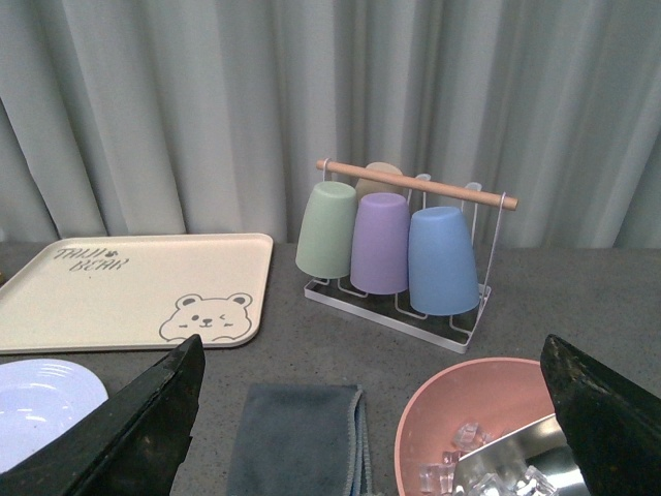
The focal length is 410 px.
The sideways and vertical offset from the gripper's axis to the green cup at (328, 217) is 12 millimetres left and 139 millimetres down.
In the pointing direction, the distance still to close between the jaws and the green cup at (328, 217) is 368 millimetres.
